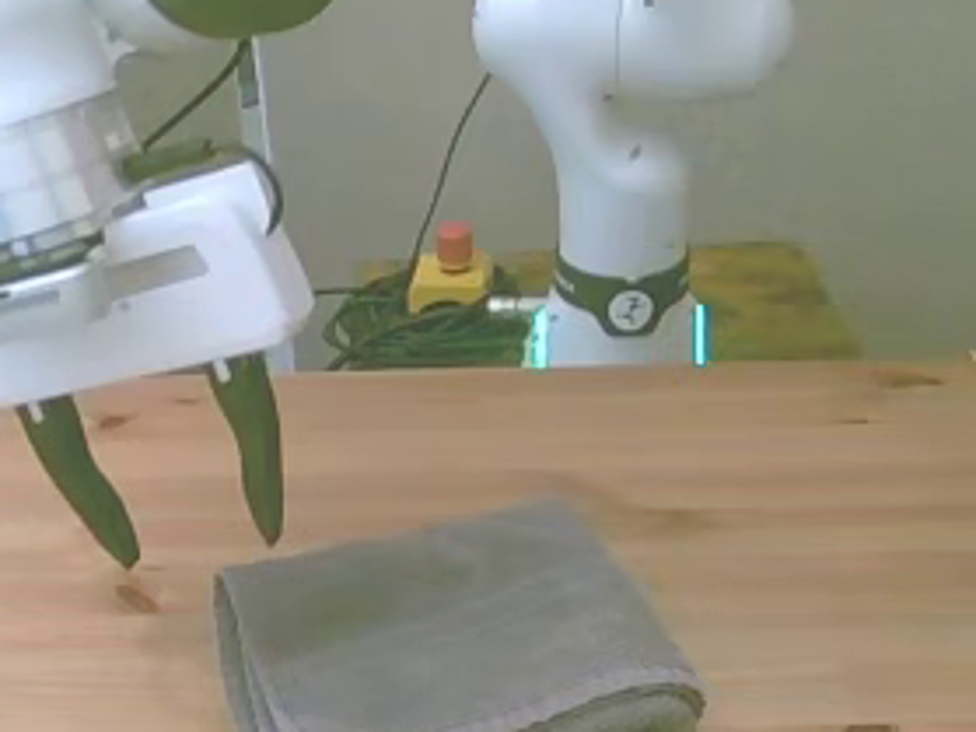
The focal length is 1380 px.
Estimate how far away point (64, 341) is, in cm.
64.9
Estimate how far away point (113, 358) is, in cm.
64.5
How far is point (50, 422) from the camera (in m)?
0.682
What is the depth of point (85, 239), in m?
0.615
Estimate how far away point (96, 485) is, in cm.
69.8
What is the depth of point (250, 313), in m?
0.612
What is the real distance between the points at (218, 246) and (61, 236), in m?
0.073
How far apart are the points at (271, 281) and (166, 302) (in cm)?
5.3
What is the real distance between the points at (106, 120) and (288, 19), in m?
0.094
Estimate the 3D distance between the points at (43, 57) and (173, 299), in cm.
11.5
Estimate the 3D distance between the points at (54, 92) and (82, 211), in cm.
5.1
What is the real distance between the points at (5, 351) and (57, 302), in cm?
4.3
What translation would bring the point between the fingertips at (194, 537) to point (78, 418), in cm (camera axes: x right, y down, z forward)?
-5.7, -6.0, -0.8
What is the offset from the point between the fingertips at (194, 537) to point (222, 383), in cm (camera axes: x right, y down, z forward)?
2.3, -7.5, -6.0
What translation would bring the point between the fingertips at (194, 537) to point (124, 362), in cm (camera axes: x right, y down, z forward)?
-2.4, -8.5, -5.6
